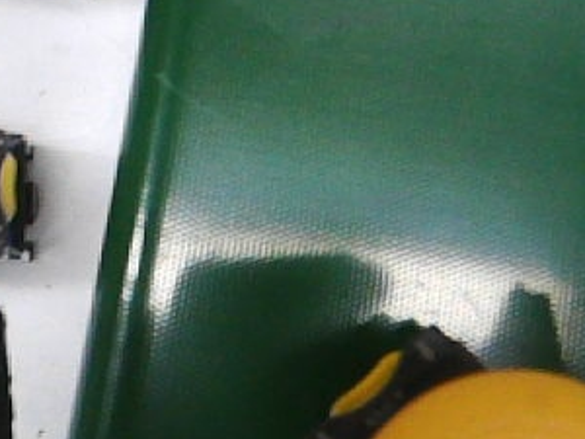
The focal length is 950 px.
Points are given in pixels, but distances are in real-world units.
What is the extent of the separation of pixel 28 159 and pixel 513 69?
12.6cm

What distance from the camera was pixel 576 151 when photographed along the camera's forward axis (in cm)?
17.4

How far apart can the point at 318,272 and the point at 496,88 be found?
0.047 m

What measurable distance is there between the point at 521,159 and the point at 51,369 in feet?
0.426

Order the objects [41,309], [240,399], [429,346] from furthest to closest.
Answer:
[41,309] → [240,399] → [429,346]

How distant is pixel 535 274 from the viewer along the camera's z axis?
17.3cm

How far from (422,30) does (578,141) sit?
0.036 metres

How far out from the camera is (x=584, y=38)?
0.573 ft

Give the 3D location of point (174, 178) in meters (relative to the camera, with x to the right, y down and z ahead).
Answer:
(-0.021, -0.008, 0.175)

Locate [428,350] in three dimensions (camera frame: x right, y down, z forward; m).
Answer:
(0.020, 0.019, 0.142)

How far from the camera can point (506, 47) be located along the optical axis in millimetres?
175

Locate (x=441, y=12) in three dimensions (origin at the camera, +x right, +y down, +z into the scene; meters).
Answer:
(0.028, -0.039, 0.175)

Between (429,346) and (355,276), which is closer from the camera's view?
(429,346)

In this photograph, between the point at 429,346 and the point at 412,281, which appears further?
the point at 412,281

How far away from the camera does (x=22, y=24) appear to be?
0.248 metres

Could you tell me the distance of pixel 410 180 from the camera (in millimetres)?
174

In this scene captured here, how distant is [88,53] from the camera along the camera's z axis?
0.812ft

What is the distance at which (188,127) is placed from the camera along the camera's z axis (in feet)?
0.577

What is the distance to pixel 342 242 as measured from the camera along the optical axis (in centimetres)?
17.4

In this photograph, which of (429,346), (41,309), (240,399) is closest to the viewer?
(429,346)

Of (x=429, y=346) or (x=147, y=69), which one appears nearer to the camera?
(x=429, y=346)
